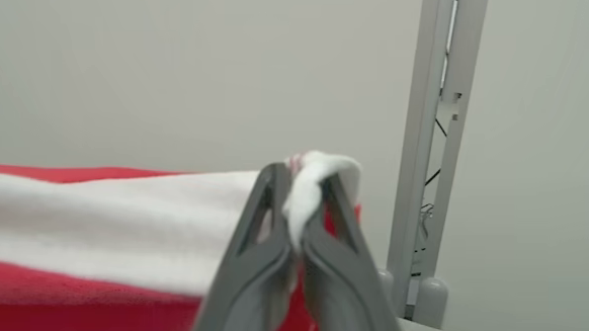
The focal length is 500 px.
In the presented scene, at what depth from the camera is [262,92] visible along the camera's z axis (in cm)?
68.8

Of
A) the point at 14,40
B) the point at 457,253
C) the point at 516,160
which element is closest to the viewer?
the point at 516,160

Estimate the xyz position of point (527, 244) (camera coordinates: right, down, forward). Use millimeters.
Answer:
(292, 99, 638)

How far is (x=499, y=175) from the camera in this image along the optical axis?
62.1 cm

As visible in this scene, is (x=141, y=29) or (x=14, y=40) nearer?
(x=141, y=29)

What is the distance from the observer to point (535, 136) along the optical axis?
0.589 metres

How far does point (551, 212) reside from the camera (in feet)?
2.010

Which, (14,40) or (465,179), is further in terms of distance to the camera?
(14,40)

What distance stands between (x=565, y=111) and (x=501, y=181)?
11.1cm

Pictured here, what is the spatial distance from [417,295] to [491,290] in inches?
3.86

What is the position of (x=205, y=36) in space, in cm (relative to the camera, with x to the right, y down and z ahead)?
(-12.6, -18.1, 69.0)

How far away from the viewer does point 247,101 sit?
2.298ft

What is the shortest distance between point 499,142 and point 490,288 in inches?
8.08

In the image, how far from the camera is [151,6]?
70.4 cm

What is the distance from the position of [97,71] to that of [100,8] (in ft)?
0.324

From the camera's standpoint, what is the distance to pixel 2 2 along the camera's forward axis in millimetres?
799

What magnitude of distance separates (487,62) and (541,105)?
7.9 cm

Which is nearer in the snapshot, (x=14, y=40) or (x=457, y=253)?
(x=457, y=253)

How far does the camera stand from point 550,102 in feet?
1.871

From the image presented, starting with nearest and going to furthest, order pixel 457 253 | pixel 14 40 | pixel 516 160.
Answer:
pixel 516 160, pixel 457 253, pixel 14 40

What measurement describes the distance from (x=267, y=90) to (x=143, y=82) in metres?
0.207

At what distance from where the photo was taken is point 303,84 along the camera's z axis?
2.174 feet

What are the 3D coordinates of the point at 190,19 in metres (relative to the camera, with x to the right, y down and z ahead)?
(-0.148, -0.206, 0.689)
